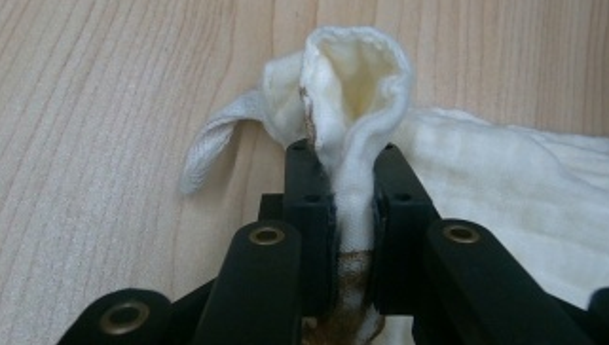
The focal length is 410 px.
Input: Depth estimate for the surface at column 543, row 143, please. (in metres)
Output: 0.118 metres
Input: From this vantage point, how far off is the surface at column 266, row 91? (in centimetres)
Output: 10.3 centimetres
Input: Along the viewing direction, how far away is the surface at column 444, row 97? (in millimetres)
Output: 128 millimetres
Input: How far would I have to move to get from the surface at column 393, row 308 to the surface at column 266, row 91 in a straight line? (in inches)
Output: 2.3 inches
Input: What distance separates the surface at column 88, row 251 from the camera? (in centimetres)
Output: 10.2 centimetres
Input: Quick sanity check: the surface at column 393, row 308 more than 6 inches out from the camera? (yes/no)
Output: No
